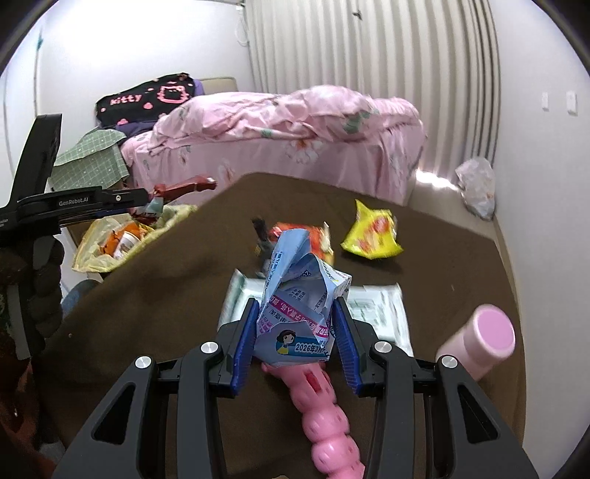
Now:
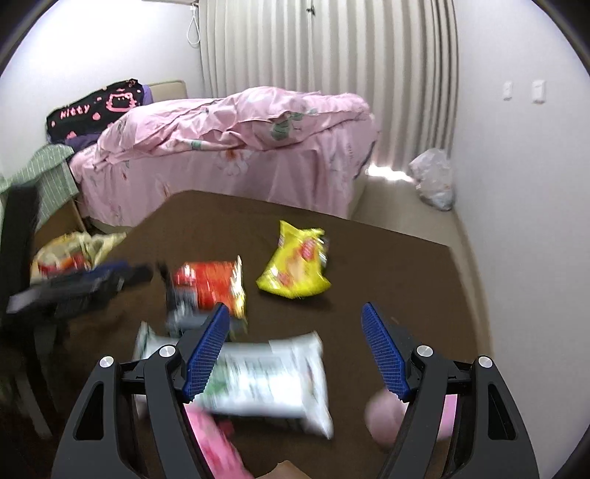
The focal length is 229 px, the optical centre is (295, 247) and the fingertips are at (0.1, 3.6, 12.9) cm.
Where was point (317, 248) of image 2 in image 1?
[390, 223]
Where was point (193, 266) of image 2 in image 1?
[284, 226]
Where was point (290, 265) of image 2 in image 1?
[366, 235]
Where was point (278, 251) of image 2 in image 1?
[356, 223]
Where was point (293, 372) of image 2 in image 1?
[384, 310]
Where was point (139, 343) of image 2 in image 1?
[234, 287]
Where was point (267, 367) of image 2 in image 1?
[362, 307]
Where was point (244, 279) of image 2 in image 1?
[331, 240]
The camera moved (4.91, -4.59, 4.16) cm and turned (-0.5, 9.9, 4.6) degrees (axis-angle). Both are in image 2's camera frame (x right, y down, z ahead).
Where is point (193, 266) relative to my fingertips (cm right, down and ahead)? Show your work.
Match in image 1: (284, 226)
Lens distortion: too large to triangulate
Depth by eye ≈ 23.0 cm
Right of the camera ≈ -11.0 cm
Down from the camera ≈ 2.0 cm
Offset = (right, down, depth) − fingertips = (-11.0, 2.0, 23.0) − (0.1, 3.6, 12.9) = (-11.1, -1.6, 10.1) cm
Is that point where the fingertips would close? no
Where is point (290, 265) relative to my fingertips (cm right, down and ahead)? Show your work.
Match in image 1: (366, 235)
Lens distortion: small
Without the rotation = (366, 235) rotated by (0.5, -9.9, -4.6) degrees = (323, 230)
Parallax in y = 230 − 265 = -35 px
Pixels from centre = 230 − 247 = -17 px
Depth = (focal length × move down − pixels from centre × move ahead) ÷ parallax = (229 × (-4.59) − (-17) × 4.16) ÷ (-35) = (-1051.11 − (-70.72)) ÷ (-35) = -980.39 ÷ (-35) = 28.0 cm
Right of the camera = (x − centre x) × depth ÷ focal length = (290 − 295) × 28.0 ÷ 229 = -0.6 cm
Down from the camera = (y − centre y) × depth ÷ focal length = (265 − 247) × 28.0 ÷ 229 = 2.2 cm
Offset = (right, down, depth) − fingertips = (-0.6, 2.2, 28.0) − (0.1, 3.6, 12.9) = (-0.7, -1.4, 15.1) cm
Is that point where the fingertips would close? no
